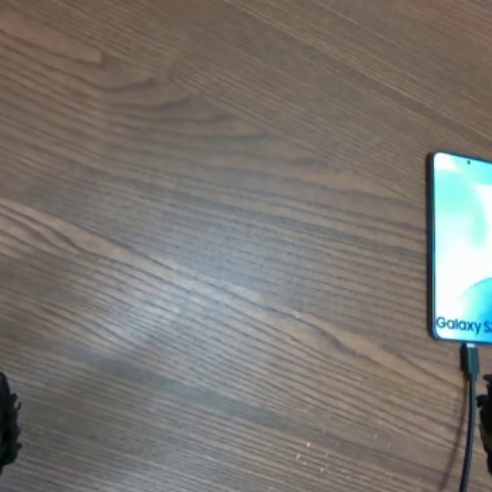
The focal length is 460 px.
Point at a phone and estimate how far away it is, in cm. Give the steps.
Pixel: (467, 186)
Opposite edges: (468, 156), (470, 342)
Apparent size = sqrt((470 - 468)**2 + (342 - 156)**2) = 186 px
True size ~ 15.7 cm
Distance from the camera = focal length * true size / apparent size = 460 * 15.7 / 186 = 38.8 cm
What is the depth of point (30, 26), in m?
0.316
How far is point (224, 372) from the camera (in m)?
0.310
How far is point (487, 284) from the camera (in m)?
0.378
